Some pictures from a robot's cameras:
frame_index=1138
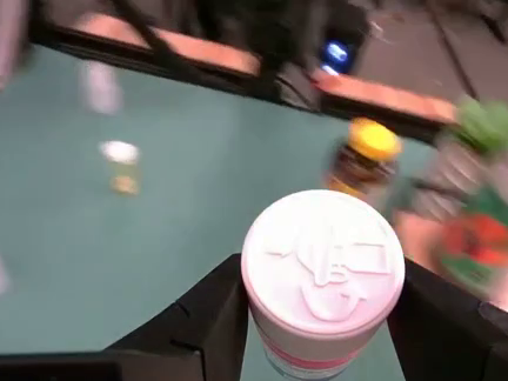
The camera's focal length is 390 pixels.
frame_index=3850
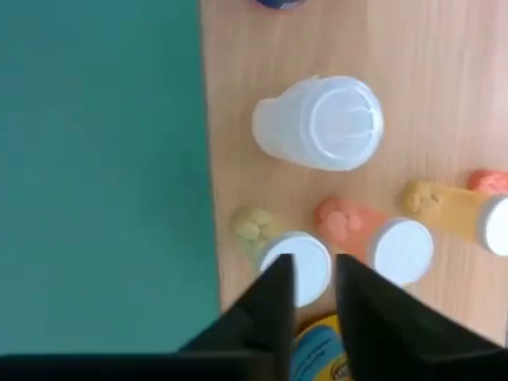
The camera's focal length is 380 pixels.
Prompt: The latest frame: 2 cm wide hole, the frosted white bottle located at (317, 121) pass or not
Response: no

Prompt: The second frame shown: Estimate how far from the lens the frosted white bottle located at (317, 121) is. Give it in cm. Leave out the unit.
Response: 12.4

